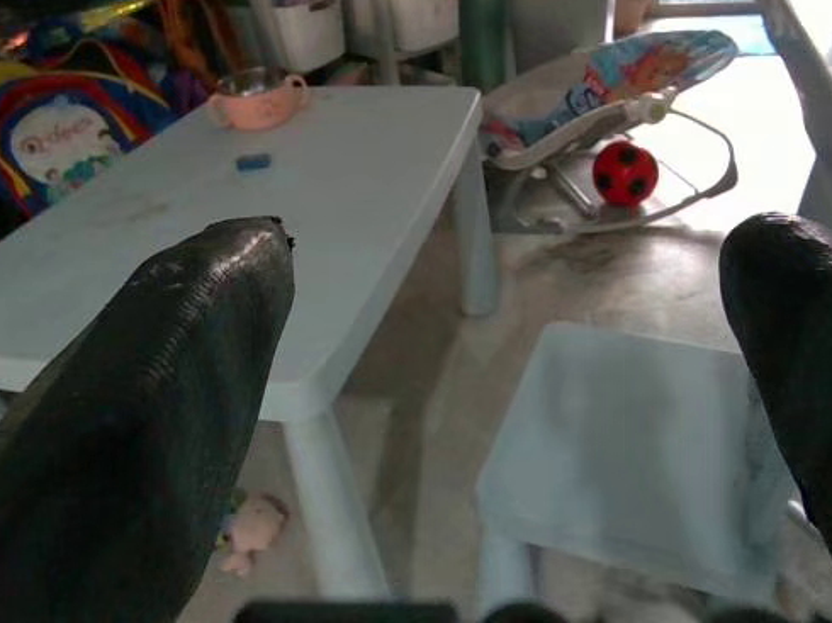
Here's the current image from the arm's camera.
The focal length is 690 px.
Quick check: width of the red ball? Reply in plain English. Answer: 0.14 metres wide.
Camera-wise, the small pale stool or the red ball, which is closer? Reply in plain English. Answer: The small pale stool is the nearer one.
the depth at the baby bouncer? Reply in plain English. Answer: It's 1.38 metres away.
